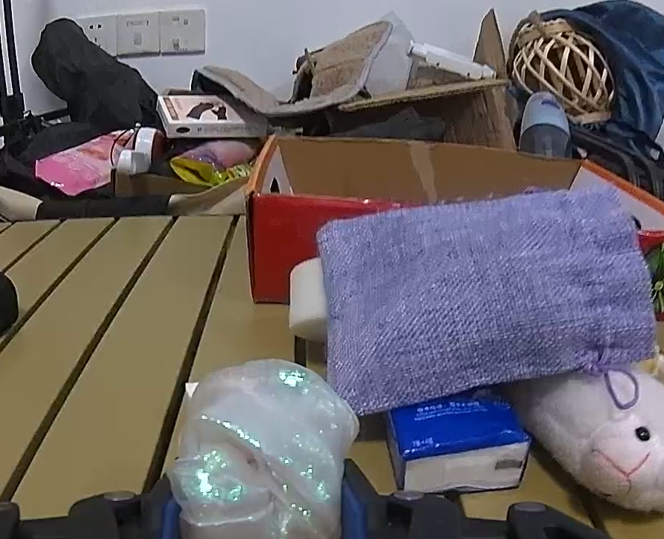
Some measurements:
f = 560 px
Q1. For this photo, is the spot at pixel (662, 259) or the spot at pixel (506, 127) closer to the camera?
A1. the spot at pixel (662, 259)

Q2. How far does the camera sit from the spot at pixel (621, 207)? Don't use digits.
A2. eight inches

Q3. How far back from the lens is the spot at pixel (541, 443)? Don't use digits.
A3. nine inches

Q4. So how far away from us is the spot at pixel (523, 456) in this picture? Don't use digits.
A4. eight inches

